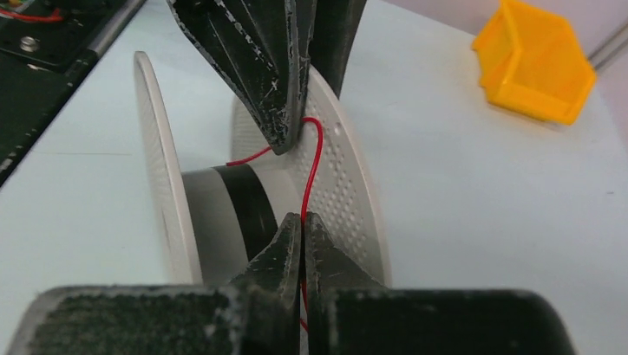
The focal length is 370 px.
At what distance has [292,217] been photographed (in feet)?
0.44

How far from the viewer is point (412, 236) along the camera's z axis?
36.6 cm

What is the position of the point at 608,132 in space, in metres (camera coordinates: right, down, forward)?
(0.453, -0.070, 0.579)

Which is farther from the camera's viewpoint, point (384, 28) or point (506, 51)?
point (384, 28)

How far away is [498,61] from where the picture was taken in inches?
20.32

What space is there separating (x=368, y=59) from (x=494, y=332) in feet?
1.65

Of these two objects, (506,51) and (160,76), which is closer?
(160,76)

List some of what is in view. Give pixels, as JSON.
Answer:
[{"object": "thin red cable", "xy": [310, 184]}]

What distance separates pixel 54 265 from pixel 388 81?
0.41 meters

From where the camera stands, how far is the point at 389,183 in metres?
0.39

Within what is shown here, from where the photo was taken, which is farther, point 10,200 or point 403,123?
point 403,123

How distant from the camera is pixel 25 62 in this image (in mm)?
341

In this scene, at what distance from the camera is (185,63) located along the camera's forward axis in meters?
0.40

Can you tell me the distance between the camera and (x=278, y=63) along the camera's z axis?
0.15m

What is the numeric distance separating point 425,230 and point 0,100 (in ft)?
1.33

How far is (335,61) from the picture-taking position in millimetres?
169

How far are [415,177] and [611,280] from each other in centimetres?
24.4

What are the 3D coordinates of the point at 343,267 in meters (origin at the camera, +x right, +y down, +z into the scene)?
(0.007, 0.022, 0.089)
